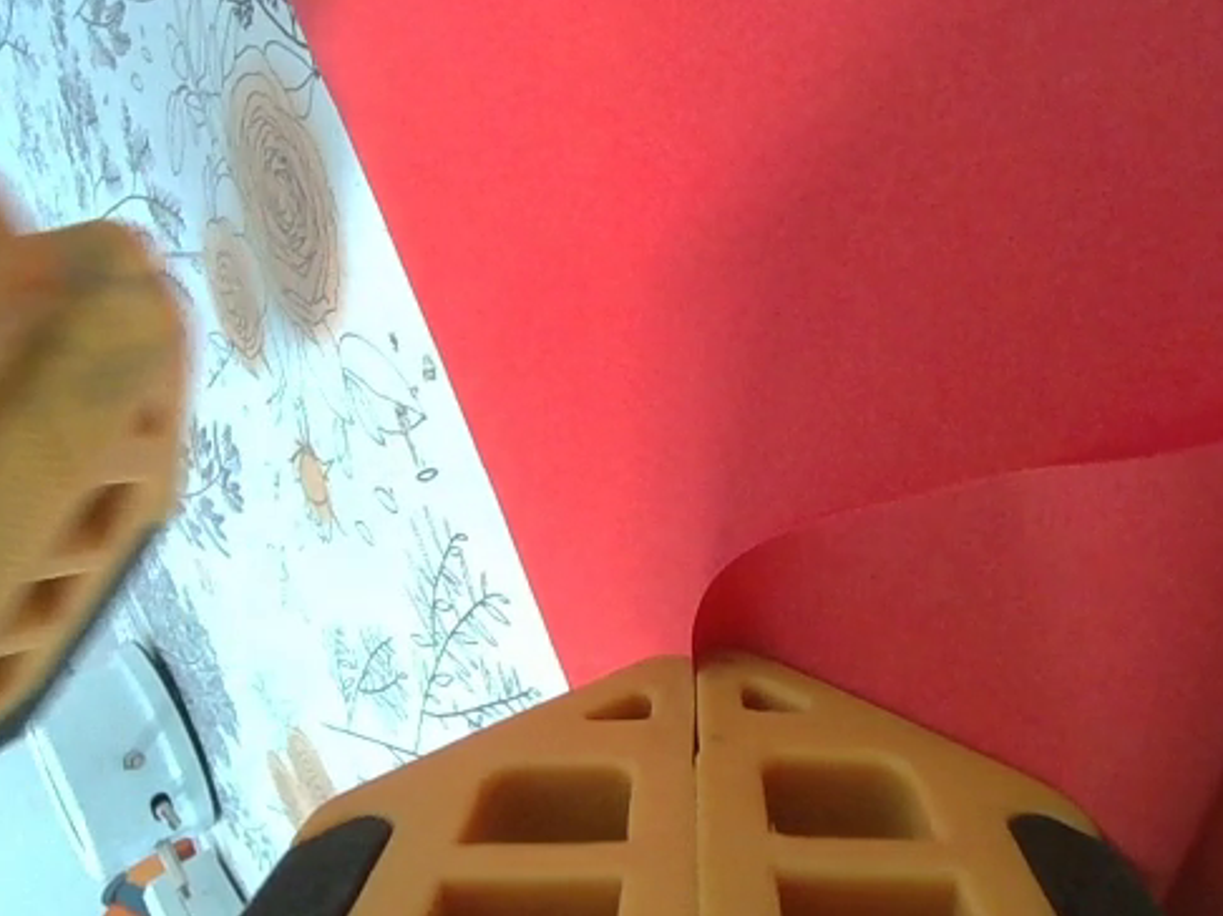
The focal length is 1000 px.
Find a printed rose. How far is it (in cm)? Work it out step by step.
Pixel: (290, 210)
Edges: (256, 72), (316, 332)
Span in the image = sqrt((316 - 256)^2 + (332 - 72)^2) = 267 px
Physical span ≈ 3.9 cm
Distance from the camera = focal length * physical span / span in the image = 1000 * 3.9 / 267 = 14.6 cm
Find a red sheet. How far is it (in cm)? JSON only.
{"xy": [917, 164], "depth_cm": 6.1}
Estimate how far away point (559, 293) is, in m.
0.10
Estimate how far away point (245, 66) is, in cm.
14.4
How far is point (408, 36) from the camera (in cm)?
10.2
